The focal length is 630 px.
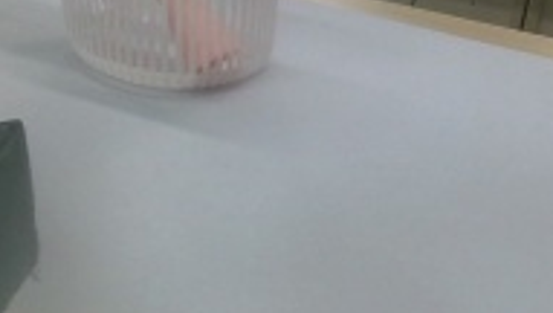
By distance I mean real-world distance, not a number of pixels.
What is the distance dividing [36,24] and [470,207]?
0.305 metres

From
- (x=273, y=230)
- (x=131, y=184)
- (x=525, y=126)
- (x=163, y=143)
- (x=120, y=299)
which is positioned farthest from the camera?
(x=525, y=126)

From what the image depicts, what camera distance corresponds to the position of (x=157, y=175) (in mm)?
277

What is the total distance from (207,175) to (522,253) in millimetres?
133

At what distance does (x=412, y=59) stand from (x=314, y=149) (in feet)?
0.427

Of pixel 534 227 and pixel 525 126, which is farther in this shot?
pixel 525 126

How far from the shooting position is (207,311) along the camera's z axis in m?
0.214

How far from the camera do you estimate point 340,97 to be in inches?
13.67

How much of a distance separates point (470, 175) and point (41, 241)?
0.183 m

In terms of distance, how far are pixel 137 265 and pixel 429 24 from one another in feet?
1.240

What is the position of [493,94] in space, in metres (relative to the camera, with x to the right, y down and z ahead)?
(0.125, -0.036, 0.357)

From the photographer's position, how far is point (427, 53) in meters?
0.402

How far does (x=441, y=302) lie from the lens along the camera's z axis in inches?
8.70

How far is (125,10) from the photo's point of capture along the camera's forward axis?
0.316m

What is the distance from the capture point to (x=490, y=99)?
35.0 centimetres

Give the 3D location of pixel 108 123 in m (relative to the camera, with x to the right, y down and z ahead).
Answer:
(-0.083, -0.017, 0.313)

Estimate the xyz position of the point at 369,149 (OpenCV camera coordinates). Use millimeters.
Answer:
(44, -4, 302)

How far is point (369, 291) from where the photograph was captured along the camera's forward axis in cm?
22.5

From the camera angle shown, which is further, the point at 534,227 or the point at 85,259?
the point at 534,227

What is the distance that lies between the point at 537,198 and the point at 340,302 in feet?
0.366

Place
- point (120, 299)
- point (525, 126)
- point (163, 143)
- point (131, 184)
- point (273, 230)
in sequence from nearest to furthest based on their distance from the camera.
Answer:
point (120, 299) → point (273, 230) → point (131, 184) → point (163, 143) → point (525, 126)

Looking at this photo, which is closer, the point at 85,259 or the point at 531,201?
the point at 85,259

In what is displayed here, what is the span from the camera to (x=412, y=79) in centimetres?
37.0
